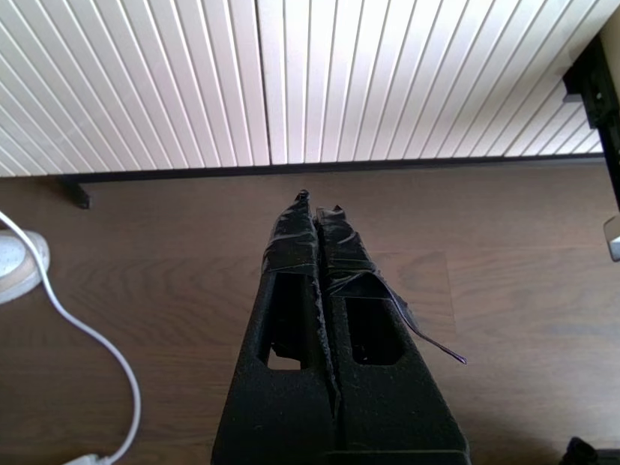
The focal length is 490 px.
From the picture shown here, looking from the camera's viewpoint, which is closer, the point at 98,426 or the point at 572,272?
the point at 98,426

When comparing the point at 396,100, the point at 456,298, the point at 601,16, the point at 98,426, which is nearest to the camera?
the point at 601,16

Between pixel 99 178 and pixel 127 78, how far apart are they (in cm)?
35.9

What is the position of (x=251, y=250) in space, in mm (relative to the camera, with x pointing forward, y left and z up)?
(749, 92, -27)

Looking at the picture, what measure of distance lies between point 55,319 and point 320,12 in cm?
57.9

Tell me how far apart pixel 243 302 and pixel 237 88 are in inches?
13.66

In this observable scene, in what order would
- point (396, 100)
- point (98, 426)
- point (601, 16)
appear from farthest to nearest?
point (98, 426)
point (396, 100)
point (601, 16)

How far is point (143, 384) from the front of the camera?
66.8 cm

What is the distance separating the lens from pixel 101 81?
44.5 cm

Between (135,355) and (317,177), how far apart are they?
391mm

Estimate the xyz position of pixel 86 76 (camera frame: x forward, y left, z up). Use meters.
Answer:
(0.436, 0.207, 0.144)

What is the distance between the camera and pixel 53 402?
25.79 inches

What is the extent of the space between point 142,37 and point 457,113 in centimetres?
33.9

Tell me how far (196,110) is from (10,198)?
453 mm

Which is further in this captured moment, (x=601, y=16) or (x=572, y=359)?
(x=572, y=359)

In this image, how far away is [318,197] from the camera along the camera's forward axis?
2.586 feet

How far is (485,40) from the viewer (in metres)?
0.45

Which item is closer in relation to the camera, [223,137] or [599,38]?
[599,38]

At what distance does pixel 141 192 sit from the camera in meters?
0.78

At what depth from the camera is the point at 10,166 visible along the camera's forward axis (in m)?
0.59

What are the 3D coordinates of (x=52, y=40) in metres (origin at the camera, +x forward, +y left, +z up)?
(0.389, 0.214, 0.159)

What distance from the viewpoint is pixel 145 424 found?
648 mm

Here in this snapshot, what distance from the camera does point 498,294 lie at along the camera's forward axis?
73.3cm
